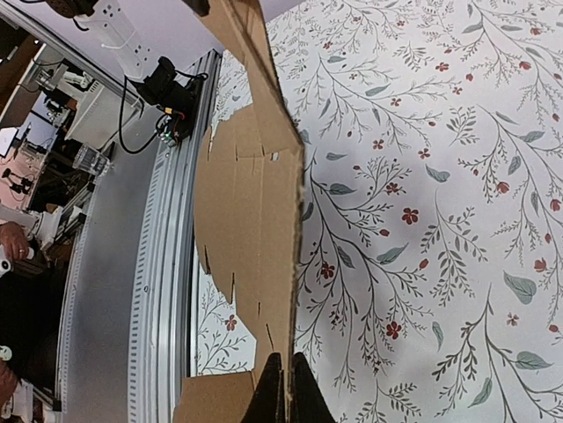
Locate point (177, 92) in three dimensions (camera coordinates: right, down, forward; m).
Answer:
(-0.221, -0.244, 0.570)

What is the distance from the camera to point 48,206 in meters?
1.917

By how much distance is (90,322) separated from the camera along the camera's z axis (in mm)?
526

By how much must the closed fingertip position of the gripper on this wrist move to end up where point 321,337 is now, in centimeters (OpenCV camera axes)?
(3.5, 6.7, 17.0)

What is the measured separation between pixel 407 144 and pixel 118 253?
557 millimetres

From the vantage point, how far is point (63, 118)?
2903mm

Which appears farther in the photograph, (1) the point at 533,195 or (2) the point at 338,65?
(2) the point at 338,65

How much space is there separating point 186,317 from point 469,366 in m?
0.344

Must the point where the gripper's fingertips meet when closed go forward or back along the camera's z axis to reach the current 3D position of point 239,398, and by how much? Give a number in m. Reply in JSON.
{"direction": "forward", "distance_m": 0.095}

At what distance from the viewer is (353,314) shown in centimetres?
25.6

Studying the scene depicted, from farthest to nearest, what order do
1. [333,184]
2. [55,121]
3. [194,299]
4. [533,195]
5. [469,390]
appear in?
[55,121], [194,299], [333,184], [533,195], [469,390]

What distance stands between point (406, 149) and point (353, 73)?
0.516 feet

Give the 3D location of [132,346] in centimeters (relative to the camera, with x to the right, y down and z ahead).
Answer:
(-24.4, 22.2, 41.2)

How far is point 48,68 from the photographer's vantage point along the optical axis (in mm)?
721

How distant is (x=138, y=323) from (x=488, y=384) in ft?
1.547

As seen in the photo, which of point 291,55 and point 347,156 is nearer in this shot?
point 347,156

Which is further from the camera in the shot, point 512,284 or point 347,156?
point 347,156

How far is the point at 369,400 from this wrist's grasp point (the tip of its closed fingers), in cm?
17.8

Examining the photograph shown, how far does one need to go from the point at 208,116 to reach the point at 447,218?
18.38 inches

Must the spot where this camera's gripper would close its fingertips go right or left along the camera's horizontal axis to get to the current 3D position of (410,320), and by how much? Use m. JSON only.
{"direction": "right", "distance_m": 0.106}

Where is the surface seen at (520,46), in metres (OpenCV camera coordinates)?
(0.288, -0.198, 0.246)

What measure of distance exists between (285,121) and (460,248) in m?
0.204

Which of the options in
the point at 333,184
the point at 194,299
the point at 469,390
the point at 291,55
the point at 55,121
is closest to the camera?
the point at 469,390

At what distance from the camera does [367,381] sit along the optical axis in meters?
0.223

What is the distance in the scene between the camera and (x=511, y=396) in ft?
0.496

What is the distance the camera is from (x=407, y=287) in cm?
23.8

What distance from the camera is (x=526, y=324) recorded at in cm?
16.8
